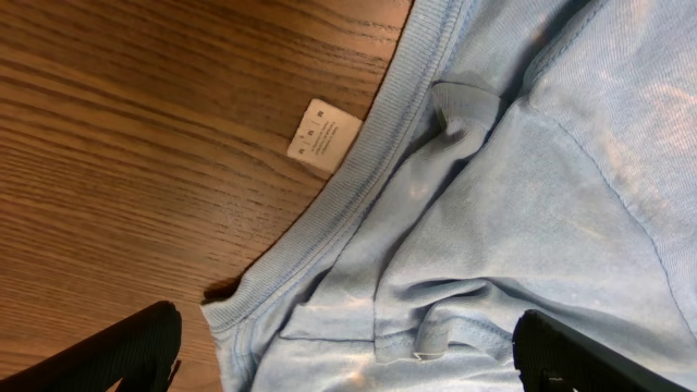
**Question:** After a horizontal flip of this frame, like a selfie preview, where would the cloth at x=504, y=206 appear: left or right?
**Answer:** left

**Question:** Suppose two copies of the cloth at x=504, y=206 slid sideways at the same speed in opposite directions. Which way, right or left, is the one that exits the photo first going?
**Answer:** right

